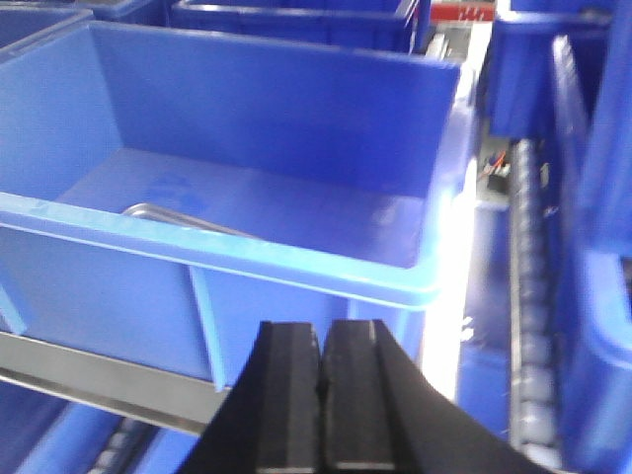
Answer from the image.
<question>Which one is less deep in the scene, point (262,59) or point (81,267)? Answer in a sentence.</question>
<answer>Of point (262,59) and point (81,267), the camera is closer to point (81,267).</answer>
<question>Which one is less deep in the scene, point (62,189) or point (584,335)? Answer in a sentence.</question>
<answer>Of point (62,189) and point (584,335), the camera is closer to point (584,335).</answer>
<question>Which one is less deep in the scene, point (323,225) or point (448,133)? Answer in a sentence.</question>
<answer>Of point (323,225) and point (448,133), the camera is closer to point (448,133).</answer>
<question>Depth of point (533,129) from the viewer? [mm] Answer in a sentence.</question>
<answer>The camera sees point (533,129) at a depth of 689 millimeters.</answer>
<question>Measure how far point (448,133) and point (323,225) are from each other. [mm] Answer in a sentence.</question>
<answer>The straight-line distance between point (448,133) and point (323,225) is 204 millimeters.</answer>
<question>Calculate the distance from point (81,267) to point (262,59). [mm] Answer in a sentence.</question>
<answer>From point (81,267) to point (262,59) it is 315 millimeters.</answer>
